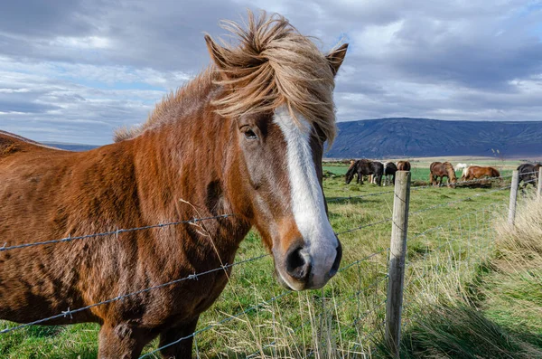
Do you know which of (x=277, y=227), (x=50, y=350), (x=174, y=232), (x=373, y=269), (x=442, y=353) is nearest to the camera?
(x=277, y=227)

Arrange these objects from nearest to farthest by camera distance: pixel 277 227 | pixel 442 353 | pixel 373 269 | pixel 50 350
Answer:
1. pixel 277 227
2. pixel 442 353
3. pixel 50 350
4. pixel 373 269

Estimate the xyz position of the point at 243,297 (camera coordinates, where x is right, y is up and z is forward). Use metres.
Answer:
(-0.40, -1.71, 5.09)

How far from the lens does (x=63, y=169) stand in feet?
9.08

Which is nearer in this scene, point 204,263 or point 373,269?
point 204,263

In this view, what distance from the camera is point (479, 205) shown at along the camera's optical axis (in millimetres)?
16297

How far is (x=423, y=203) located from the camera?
52.9 ft

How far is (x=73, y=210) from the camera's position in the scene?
2486mm

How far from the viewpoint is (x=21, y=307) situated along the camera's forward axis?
8.25 ft

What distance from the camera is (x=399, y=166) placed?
31.8m

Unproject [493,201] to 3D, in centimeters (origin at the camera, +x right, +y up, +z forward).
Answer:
(1152, -112, 1827)

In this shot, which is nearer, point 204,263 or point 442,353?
point 204,263

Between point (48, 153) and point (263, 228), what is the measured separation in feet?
7.46

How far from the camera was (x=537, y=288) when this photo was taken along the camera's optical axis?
4.27 metres

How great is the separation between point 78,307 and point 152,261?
2.22 feet

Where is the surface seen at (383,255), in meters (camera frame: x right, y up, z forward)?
(1.87, -1.26, 5.87)

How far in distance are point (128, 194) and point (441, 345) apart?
300cm

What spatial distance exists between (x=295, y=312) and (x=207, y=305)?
2272mm

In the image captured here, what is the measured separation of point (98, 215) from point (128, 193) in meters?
0.25

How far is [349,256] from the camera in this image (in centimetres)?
593

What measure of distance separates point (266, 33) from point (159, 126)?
1.10 meters

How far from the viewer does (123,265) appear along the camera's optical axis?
91.3 inches

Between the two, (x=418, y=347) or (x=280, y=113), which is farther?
(x=418, y=347)
